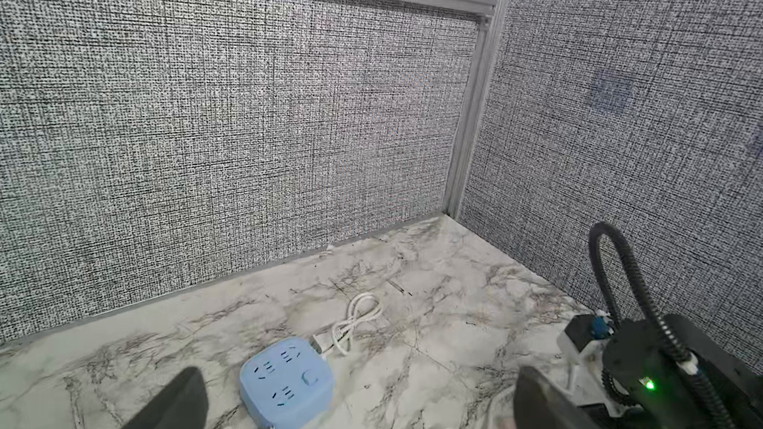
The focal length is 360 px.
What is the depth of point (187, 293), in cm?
57.0
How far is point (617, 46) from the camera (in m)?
0.625
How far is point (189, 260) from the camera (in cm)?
60.4
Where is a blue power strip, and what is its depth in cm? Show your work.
Location: (285, 377)
Edge pixels: (260, 352), (311, 419)
Apparent size = sqrt((311 - 260)^2 + (419 - 352)^2) = 84 px
Physical size: about 9.5 cm
Depth = focal length * physical size / apparent size = 360 * 9.5 / 84 = 40.7 cm
